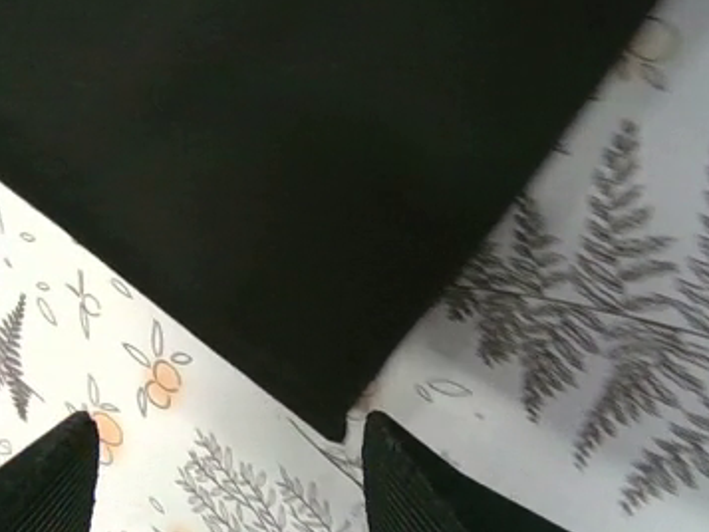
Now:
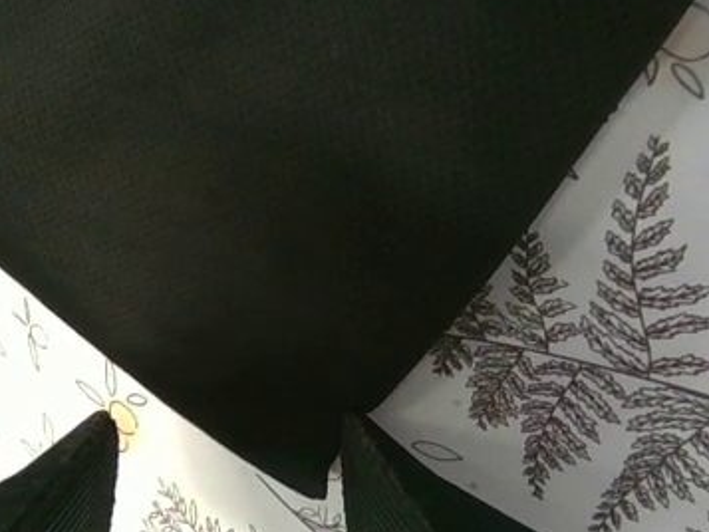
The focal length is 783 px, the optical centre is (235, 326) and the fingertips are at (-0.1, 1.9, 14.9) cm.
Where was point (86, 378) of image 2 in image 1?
[133, 341]
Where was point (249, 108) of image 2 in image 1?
[299, 101]
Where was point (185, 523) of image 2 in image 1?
[220, 469]
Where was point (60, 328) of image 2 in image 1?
[115, 295]
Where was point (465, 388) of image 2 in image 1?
[474, 331]
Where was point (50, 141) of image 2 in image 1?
[126, 123]
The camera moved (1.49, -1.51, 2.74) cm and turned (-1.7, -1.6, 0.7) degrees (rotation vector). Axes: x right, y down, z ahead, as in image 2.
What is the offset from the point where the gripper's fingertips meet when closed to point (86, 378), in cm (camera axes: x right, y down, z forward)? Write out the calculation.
Same point in image 1: (133, 341)
Lens distortion: small
Without the rotation = (133, 341) rotated by (1.7, 1.6, -0.7) degrees = (155, 319)
Disparity in x = 155 - 86 = 69 px
Pixels from centre = 155 - 235 = -80 px
Depth = (focal length × move right - pixels from centre × move ahead) / disparity = (783 × 1.49 - (-80) × 2.74) / 69 = (1166.67 - (-219.2)) / 69 = 1385.87 / 69 = 20.1 cm
Right of the camera = (x - centre x) × depth / focal length = (86 - 235) × 20.1 / 783 = -3.8 cm
Down from the camera = (y - centre y) × depth / focal length = (378 - 326) × 20.1 / 783 = 1.3 cm
Offset = (right, down, depth) - fingertips = (-3.8, 1.3, 20.1) - (-0.1, 1.9, 14.9) = (-3.7, -0.6, 5.2) cm
Is that point where the fingertips would close? no
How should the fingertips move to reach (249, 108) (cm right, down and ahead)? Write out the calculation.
Same point in image 1: (299, 101)
Lens distortion: small
Without the rotation = (299, 101) rotated by (1.7, 1.6, -0.7) degrees = (319, 74)
Disparity in x = 319 - 249 = 70 px
Pixels from centre = 319 - 235 = 84 px
Depth = (focal length × move right - pixels from centre × move ahead) / disparity = (783 × 1.49 - 84 × 2.74) / 70 = (1166.67 - 230.16) / 70 = 936.51 / 70 = 13.4 cm
Right of the camera = (x - centre x) × depth / focal length = (249 - 235) × 13.4 / 783 = 0.2 cm
Down from the camera = (y - centre y) × depth / focal length = (108 - 326) × 13.4 / 783 = -3.7 cm
Offset = (right, down, depth) - fingertips = (0.2, -3.7, 13.4) - (-0.1, 1.9, 14.9) = (0.3, -5.6, -1.5) cm
Is that point where the fingertips would close? no
